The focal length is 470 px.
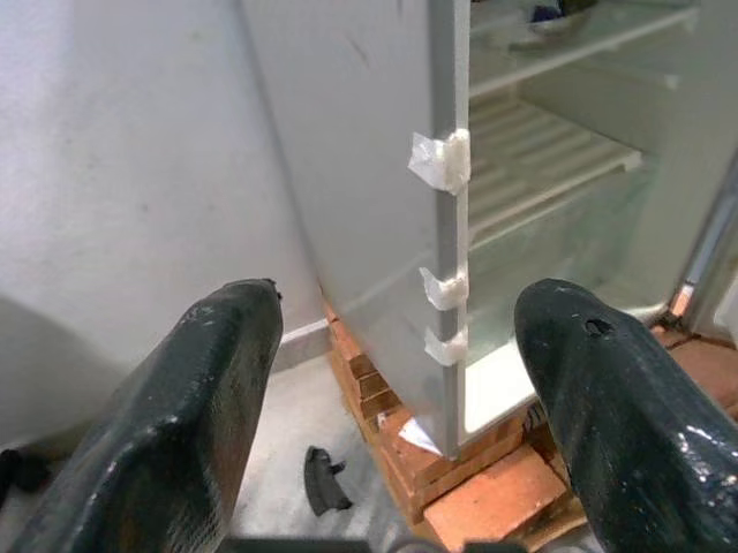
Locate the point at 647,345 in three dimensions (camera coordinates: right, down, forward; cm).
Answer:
(4.0, 1.0, 6.7)

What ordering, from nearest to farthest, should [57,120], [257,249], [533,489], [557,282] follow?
1. [557,282]
2. [57,120]
3. [533,489]
4. [257,249]

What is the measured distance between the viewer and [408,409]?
705 millimetres

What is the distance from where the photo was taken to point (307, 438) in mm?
947

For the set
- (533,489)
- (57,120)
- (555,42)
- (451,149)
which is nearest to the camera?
(451,149)

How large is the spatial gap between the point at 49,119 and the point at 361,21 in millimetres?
507

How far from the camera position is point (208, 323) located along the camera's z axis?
73 millimetres

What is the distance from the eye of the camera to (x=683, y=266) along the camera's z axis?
0.690m

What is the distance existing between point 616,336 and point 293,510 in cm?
90.5

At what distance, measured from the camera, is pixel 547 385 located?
0.089 m

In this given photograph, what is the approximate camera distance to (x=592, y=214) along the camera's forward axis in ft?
2.119

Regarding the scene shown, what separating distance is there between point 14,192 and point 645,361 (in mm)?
802

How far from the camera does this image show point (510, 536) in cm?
71.1

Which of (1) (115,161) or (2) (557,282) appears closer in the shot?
(2) (557,282)

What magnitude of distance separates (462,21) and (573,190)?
1.221ft

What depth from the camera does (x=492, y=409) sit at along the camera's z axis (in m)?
0.650

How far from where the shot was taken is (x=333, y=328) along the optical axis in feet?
2.922

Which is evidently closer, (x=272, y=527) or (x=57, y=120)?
(x=57, y=120)

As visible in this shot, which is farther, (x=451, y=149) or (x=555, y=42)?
(x=555, y=42)

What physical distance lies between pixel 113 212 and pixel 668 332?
3.002 ft

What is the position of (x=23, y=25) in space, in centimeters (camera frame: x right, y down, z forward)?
(-41.7, -29.5, 54.7)

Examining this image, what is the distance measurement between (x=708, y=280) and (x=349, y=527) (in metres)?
0.702

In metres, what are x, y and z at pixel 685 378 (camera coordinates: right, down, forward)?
(0.042, 0.014, 0.062)
